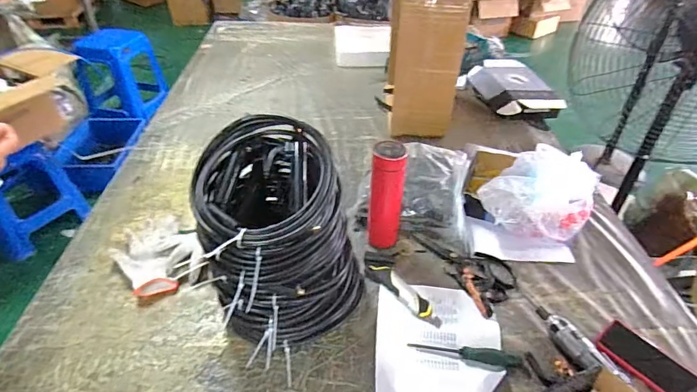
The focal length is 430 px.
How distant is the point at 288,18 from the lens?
255.5cm

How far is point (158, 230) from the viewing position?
3.017 ft

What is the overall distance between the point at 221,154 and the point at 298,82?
884 mm

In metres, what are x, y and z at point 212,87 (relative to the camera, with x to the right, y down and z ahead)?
(-0.463, -0.372, 1.450)

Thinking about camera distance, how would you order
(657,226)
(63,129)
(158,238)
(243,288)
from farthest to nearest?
1. (63,129)
2. (657,226)
3. (158,238)
4. (243,288)

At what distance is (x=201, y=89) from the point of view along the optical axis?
4.707ft

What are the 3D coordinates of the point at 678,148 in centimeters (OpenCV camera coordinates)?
(104.4, -15.1, 134.3)

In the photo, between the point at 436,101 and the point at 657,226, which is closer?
the point at 436,101

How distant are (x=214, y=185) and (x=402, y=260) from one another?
0.408m

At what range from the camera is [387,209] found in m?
0.827

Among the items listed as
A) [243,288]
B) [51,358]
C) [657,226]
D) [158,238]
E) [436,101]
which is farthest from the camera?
[657,226]

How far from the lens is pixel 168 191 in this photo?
1.041 m

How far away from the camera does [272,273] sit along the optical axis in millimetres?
644

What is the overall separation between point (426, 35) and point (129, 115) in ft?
6.892

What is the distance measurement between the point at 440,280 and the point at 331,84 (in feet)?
2.912

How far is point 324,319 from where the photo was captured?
74.3 centimetres

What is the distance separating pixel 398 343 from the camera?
73.3 centimetres

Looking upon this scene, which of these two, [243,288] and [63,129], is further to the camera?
[63,129]

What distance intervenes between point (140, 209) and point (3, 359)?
0.381 metres

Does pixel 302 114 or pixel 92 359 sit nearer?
pixel 92 359

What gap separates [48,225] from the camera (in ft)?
6.220

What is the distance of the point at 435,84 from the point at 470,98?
40.2cm

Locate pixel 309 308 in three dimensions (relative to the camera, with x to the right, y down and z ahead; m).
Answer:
(-0.066, 0.191, 0.723)
